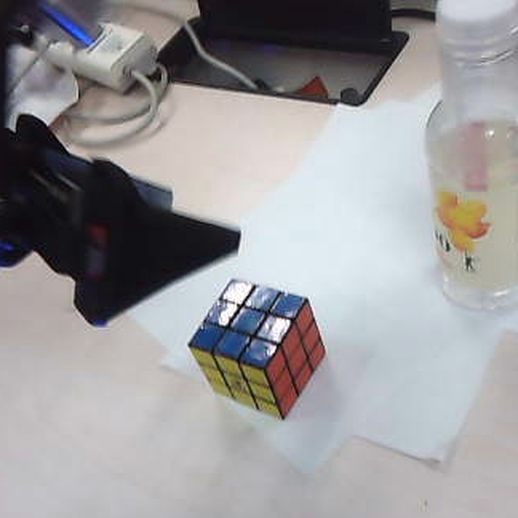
Could you tell me the width of the cube? Reply in plain English.
Something like 77mm.

need distance the cube at 258,347 to the bottle at 485,130
Reply in plain English.
Approximately 174mm.

Can you tell how far the cube is from the camera? Reply in plain English.
It's 430mm away.

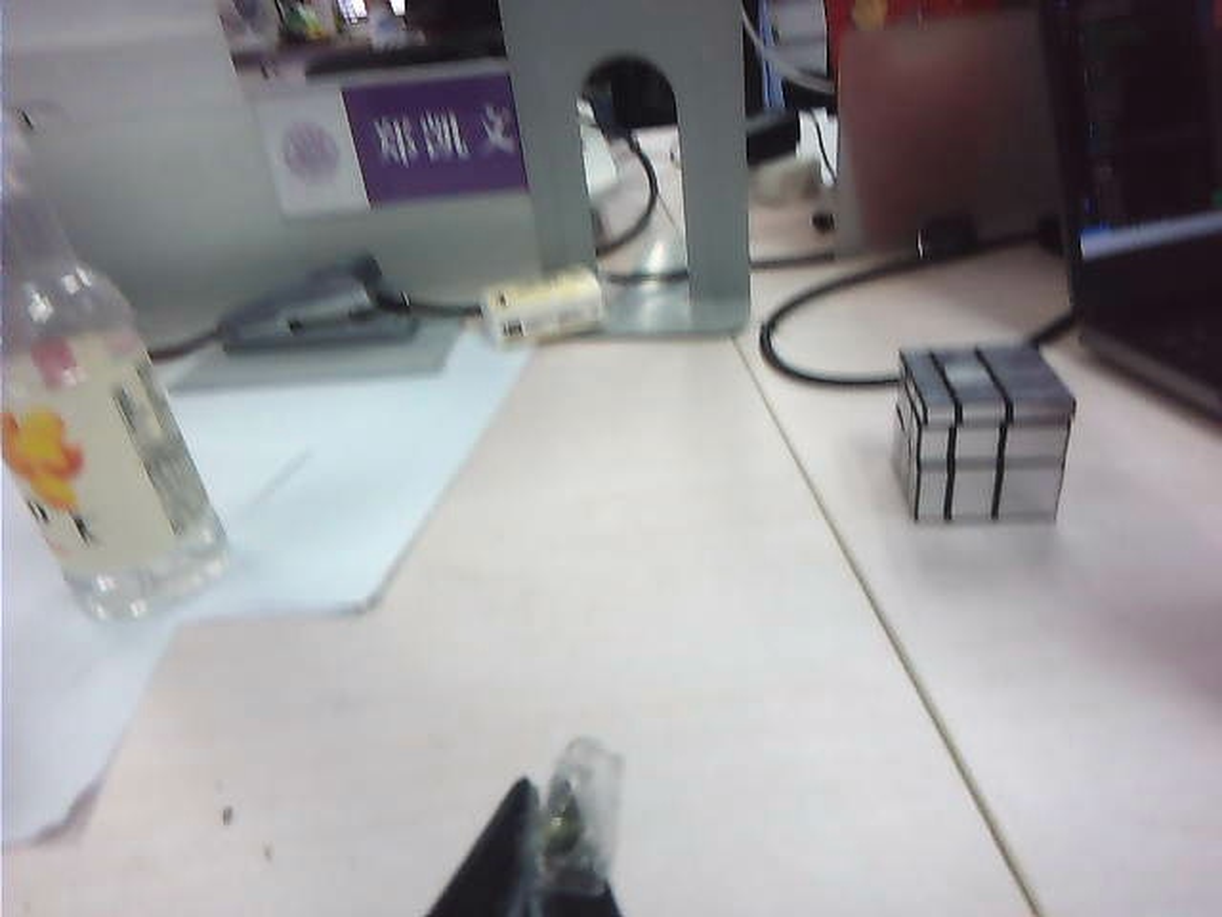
need distance the purple sign at 430,138 to the bottle at 100,463
Reply in plain English.
Approximately 341mm.

Can you tell how far the purple sign at 430,138 is from the camera? Reply in plain English.
It's 591mm away.

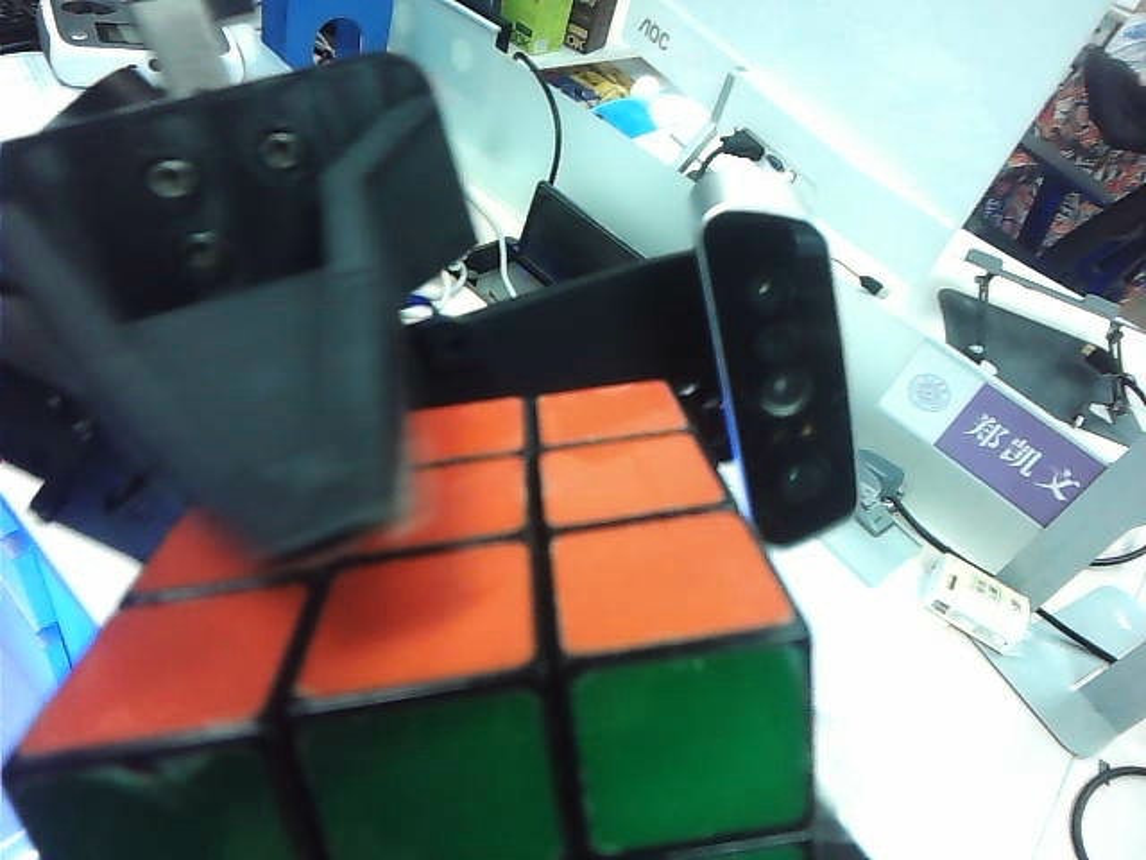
Can you tell how far the purple sign is from the camera? Reply in plain English.
It's 694mm away.

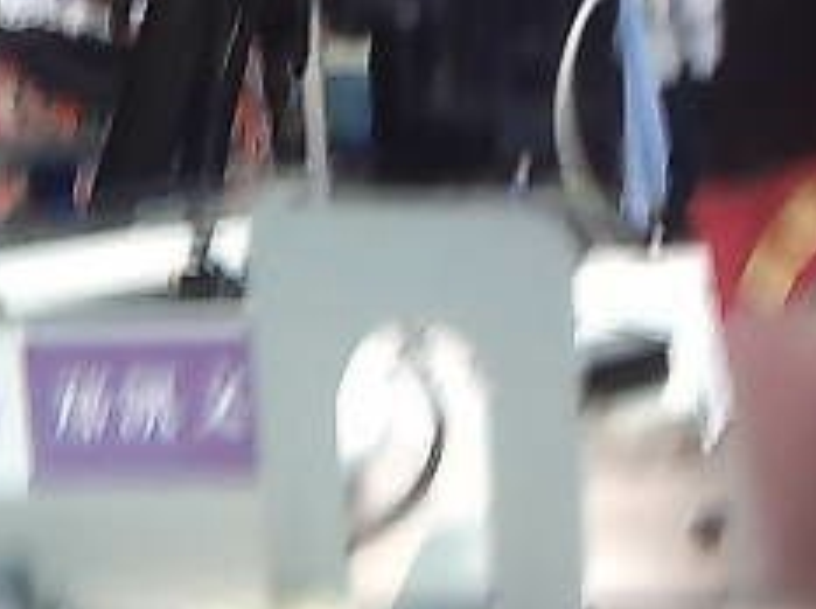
Can you tell how far the purple sign is from the camera? Reply in plain English.
It's 766mm away.

